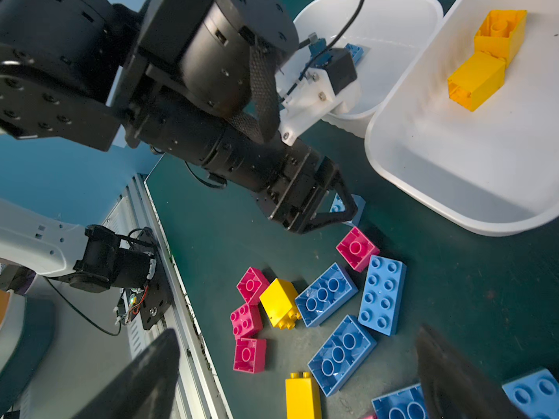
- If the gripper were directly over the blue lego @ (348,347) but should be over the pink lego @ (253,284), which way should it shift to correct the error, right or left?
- Left.
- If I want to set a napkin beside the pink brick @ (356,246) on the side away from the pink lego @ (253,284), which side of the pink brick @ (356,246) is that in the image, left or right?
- Right.
